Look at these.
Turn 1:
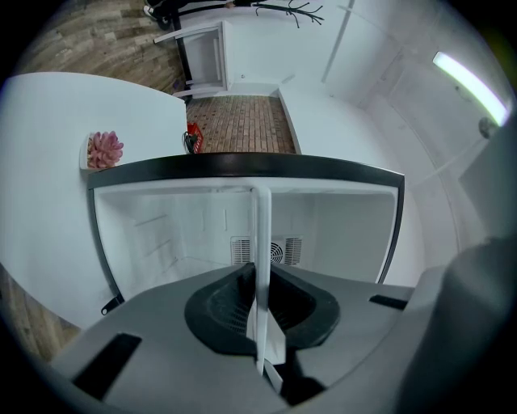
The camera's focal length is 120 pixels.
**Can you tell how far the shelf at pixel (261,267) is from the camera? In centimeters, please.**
8.4

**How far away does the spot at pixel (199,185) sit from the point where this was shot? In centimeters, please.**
10.7

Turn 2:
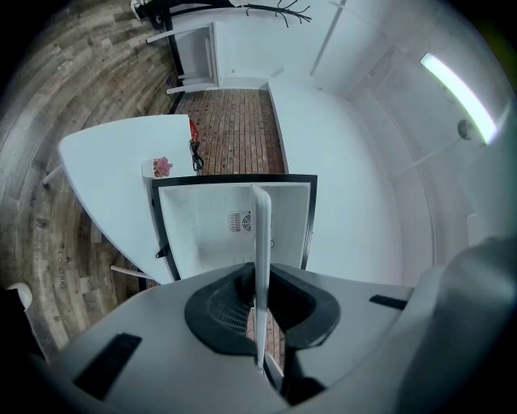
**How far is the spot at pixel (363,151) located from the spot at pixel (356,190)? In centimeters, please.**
69.3

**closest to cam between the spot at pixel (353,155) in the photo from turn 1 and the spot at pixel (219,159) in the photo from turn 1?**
spot at pixel (219,159) in the photo from turn 1

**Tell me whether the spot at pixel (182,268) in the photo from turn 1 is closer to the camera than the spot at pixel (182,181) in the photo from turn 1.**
No

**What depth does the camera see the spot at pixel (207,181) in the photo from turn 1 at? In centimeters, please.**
10.4

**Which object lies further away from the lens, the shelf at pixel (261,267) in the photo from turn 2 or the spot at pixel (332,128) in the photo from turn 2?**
spot at pixel (332,128) in the photo from turn 2

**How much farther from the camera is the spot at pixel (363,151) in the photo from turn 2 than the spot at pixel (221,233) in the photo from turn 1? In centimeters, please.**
92.9

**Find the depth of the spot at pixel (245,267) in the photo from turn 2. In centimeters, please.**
9.6

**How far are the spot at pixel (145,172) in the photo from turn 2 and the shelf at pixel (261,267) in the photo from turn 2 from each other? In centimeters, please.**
35.1

